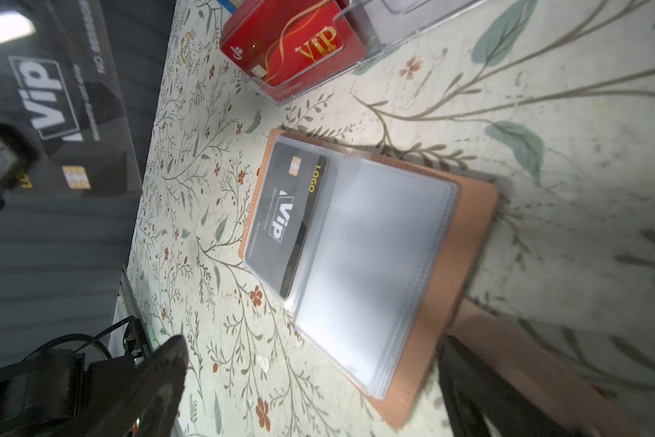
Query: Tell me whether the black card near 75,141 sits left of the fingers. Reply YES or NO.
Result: YES.
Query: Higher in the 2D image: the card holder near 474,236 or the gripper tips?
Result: The card holder near 474,236.
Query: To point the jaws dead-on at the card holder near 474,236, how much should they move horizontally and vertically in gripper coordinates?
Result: Right by 62 millimetres, up by 35 millimetres.
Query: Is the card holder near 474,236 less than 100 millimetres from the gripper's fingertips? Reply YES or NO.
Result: YES.
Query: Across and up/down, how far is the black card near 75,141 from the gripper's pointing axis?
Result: Left by 105 millimetres, up by 60 millimetres.
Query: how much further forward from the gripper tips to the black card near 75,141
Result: 52 millimetres.
